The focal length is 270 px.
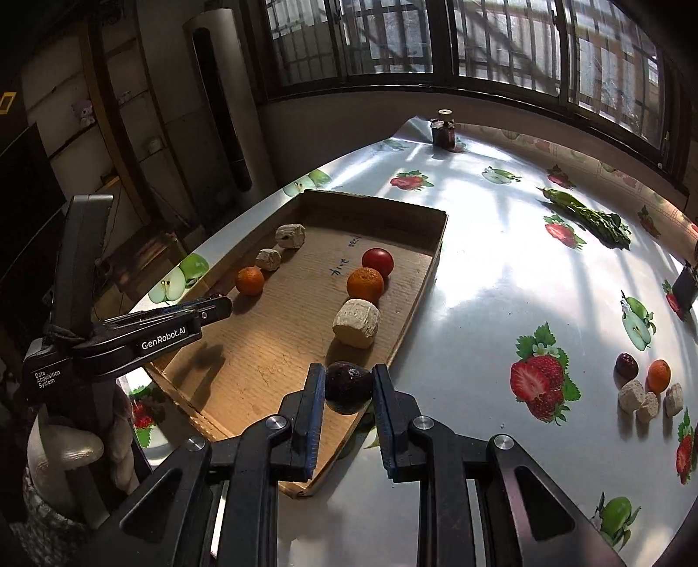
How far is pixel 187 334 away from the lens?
5.42 inches

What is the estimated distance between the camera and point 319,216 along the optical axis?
0.357 meters

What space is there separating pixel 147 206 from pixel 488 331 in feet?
6.805

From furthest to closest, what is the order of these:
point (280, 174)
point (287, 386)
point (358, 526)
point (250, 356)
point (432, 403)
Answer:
point (280, 174)
point (250, 356)
point (287, 386)
point (432, 403)
point (358, 526)

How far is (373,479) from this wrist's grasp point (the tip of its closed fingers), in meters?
0.085

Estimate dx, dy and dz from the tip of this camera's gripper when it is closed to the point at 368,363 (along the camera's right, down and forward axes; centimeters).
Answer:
(1.7, 1.2, 7.5)

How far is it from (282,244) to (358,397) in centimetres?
23.6

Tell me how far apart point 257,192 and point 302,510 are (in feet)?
6.575

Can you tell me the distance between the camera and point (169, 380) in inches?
8.44

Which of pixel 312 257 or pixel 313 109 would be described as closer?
pixel 312 257

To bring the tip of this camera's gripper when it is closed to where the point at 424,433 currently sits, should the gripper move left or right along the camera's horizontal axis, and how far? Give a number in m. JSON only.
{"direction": "right", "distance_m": 0.023}

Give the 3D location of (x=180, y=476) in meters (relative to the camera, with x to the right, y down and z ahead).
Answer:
(-0.046, 0.050, 0.053)

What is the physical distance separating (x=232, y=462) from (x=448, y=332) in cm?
19.6

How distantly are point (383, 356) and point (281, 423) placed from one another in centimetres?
13.9

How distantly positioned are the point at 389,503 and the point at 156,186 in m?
2.070

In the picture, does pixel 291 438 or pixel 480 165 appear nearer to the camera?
pixel 291 438

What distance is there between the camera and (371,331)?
19.9cm

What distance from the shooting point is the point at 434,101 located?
0.959m

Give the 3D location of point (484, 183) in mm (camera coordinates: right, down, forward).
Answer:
(244, -205, 391)

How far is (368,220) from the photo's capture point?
1.072 feet

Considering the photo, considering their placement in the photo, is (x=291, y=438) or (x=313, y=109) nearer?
(x=291, y=438)

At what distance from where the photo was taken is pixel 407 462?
6.6 cm

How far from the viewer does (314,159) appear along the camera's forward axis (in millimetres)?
1657

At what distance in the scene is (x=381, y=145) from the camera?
0.528 meters

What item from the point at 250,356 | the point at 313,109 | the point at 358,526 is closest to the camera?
the point at 358,526

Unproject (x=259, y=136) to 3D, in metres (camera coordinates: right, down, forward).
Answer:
(-0.612, -1.181, 1.591)

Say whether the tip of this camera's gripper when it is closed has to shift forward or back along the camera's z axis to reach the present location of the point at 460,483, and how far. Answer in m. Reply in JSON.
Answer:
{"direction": "back", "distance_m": 0.078}
